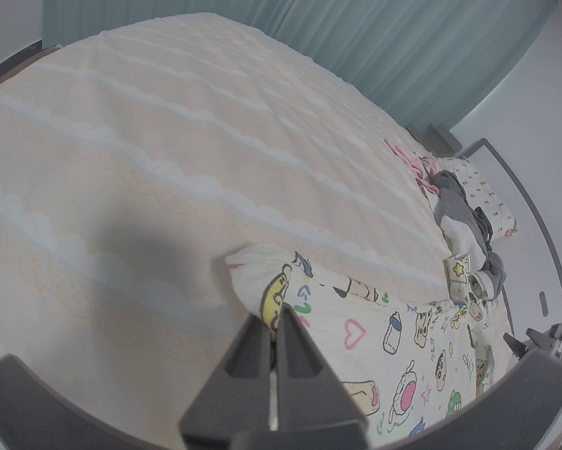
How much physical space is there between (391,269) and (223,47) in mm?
491

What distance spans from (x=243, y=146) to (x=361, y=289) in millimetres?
155

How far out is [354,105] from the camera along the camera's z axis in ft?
1.701

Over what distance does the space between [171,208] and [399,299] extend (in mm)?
201

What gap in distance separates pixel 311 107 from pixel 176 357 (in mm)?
368

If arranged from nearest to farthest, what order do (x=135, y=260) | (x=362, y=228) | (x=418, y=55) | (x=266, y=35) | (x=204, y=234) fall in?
(x=135, y=260)
(x=204, y=234)
(x=362, y=228)
(x=266, y=35)
(x=418, y=55)

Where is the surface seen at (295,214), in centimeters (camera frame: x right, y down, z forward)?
(1.2, -0.8, 15.5)

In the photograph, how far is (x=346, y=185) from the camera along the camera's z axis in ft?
0.722

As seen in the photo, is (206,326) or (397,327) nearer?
(206,326)

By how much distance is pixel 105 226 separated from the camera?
0.261ft

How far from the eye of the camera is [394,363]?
4.93 inches

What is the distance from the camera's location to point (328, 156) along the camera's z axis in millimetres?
235

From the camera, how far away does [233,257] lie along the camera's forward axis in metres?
0.107

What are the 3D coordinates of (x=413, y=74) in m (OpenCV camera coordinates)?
(0.945, -1.011, 0.908)

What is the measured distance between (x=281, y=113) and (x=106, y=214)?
0.231m

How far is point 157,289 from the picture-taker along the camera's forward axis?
8.2 cm

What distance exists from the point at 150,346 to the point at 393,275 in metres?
0.213

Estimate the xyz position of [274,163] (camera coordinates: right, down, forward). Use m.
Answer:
(-0.006, -0.057, 0.172)

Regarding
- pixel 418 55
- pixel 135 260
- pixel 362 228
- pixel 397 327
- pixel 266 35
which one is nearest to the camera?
pixel 135 260

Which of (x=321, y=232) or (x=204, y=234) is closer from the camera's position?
(x=204, y=234)

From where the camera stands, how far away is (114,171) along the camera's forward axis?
9.3 centimetres

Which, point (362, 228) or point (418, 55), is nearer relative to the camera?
point (362, 228)

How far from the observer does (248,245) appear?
11.9 cm
